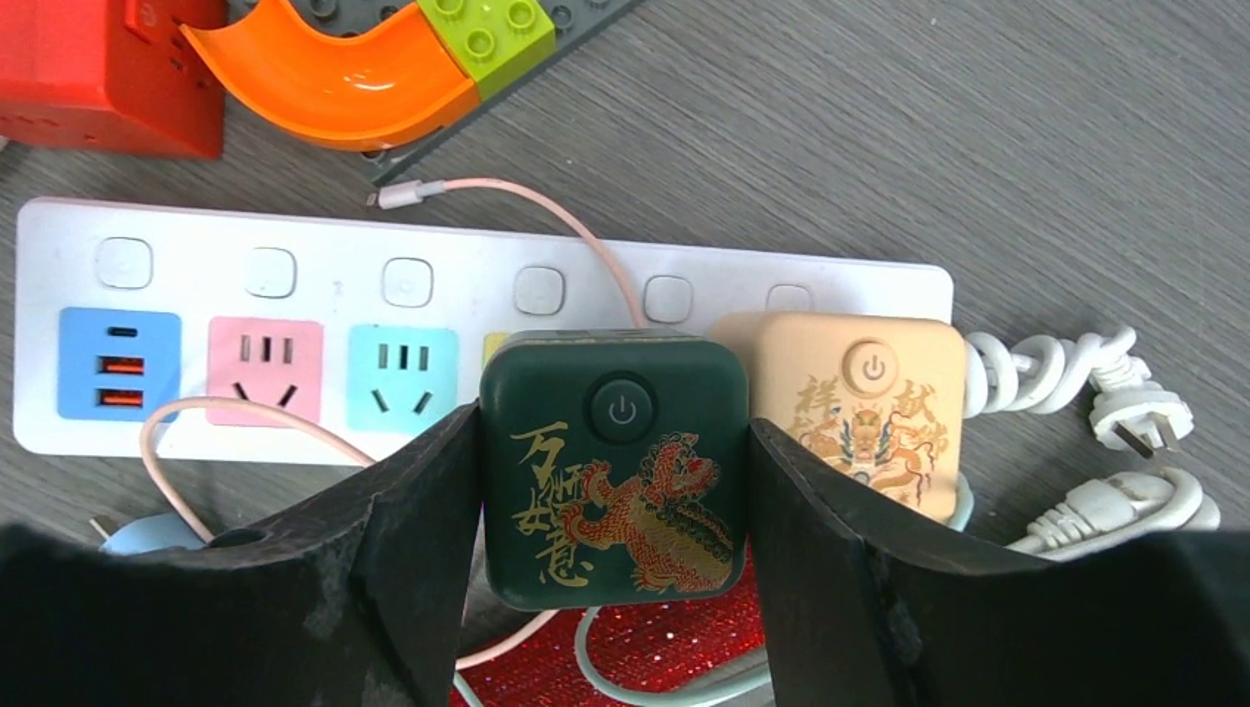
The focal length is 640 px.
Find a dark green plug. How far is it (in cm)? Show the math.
Location: (613, 405)
Opposite edges: (613, 332), (617, 603)
Size in the image = √((617 - 613)² + (603 - 332)²) = 271 px
Real size ≈ 5.6 cm
Depth = focal length × real size / size in the image = 640 × 5.6 / 271 = 13.2 cm
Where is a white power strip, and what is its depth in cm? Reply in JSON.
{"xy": [118, 261], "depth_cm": 19.0}
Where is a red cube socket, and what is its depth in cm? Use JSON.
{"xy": [111, 89], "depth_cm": 16.4}
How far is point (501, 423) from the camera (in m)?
0.13
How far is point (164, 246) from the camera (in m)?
0.19
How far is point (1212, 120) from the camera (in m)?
0.27
